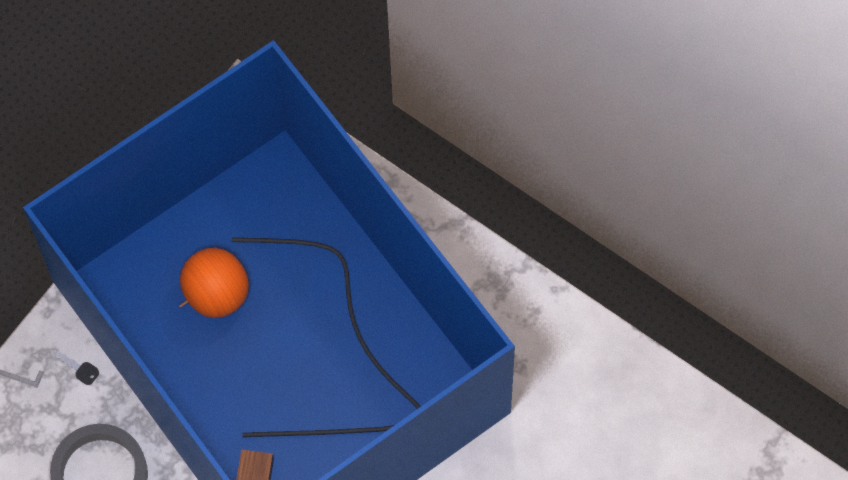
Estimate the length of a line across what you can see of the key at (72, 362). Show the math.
Real size: about 5.2 cm
Endpoints: (54, 351), (95, 378)
Apparent size = sqrt((95 - 54)^2 + (378 - 351)^2) = 49 px
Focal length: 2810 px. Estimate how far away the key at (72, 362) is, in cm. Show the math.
Distance from the camera = focal length * real size / apparent size = 2810 * 5.2 / 49 = 298.2 cm
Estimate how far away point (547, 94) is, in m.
3.34
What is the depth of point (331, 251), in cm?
295.0
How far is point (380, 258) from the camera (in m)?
2.95
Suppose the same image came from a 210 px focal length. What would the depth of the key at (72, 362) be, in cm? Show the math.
Distance from the camera = focal length * real size / apparent size = 210 * 5.2 / 49 = 22.3 cm
